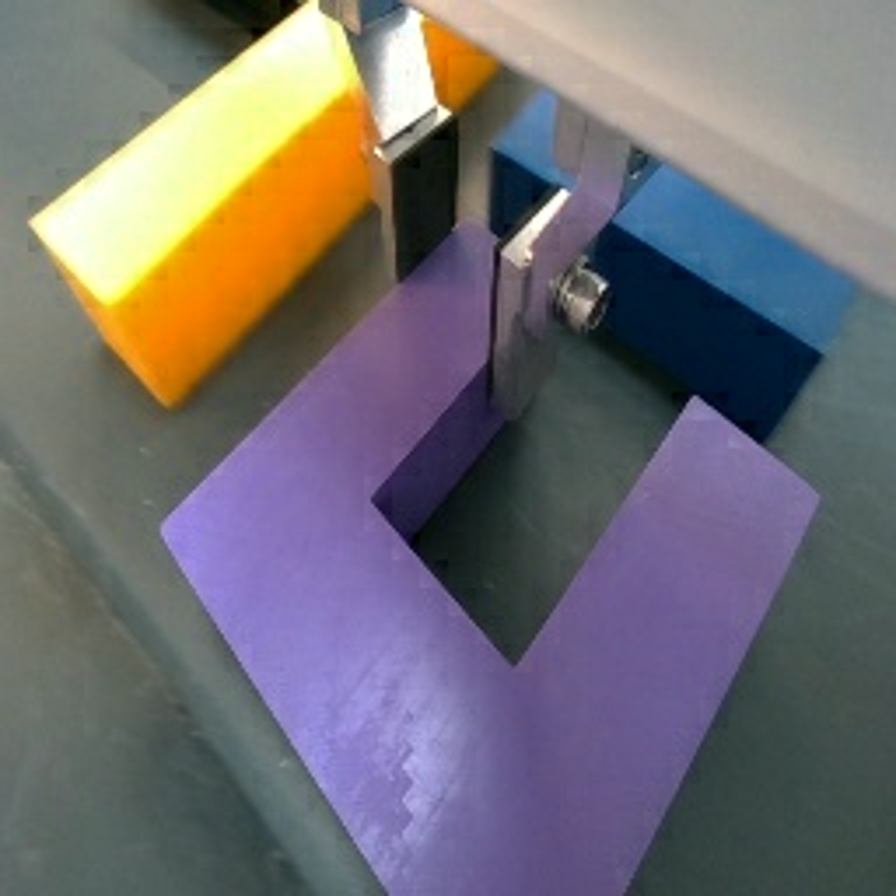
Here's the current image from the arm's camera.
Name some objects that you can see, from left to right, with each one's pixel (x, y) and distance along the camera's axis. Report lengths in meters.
- yellow block: [180, 243], 0.146 m
- blue block: [740, 316], 0.139 m

